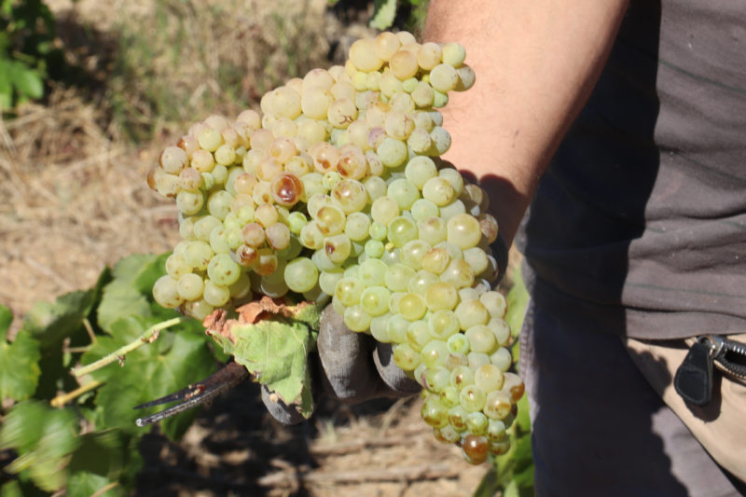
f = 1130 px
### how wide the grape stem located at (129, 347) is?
~4 mm.

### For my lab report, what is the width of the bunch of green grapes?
~156 mm.

